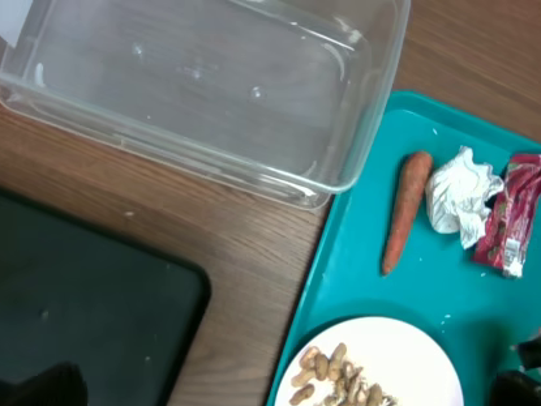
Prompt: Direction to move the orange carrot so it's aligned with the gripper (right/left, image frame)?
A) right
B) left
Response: B

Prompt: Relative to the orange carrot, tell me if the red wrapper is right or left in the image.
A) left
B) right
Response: B

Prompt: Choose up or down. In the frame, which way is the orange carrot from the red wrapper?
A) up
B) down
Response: A

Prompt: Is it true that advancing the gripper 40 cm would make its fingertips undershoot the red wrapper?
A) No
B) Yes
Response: A

